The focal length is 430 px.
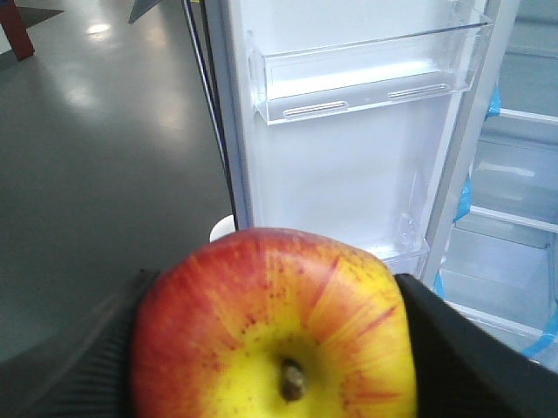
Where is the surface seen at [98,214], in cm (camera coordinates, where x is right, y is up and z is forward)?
(-84.9, -9.3, 205.0)

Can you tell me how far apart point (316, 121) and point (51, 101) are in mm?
2864

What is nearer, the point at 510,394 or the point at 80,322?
the point at 510,394

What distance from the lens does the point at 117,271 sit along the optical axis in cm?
177.2

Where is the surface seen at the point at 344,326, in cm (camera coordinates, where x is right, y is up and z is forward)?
(1.4, -2.7, 9.0)

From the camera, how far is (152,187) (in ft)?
7.153

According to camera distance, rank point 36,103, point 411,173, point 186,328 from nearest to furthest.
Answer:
point 186,328
point 411,173
point 36,103

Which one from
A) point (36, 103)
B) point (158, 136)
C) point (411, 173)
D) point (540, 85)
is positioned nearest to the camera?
point (411, 173)

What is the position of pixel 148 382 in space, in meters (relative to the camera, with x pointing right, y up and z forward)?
(-0.026, -0.039, 0.089)

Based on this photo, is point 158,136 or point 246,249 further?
point 158,136

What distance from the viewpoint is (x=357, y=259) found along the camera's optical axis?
0.099 m

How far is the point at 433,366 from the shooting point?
0.085 m

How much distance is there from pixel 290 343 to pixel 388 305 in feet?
0.074

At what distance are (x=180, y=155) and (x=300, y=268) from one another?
7.768ft

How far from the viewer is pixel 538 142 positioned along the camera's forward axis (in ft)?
3.913

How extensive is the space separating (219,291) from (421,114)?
62.5 cm

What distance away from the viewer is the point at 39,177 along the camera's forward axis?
2297mm

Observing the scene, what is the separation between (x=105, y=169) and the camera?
2319 mm

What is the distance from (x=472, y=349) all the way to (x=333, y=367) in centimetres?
2.7

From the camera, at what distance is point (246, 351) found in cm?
8.9

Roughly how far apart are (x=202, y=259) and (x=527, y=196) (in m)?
1.435

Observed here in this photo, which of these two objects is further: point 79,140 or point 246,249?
point 79,140

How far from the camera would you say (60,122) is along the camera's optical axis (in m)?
2.727
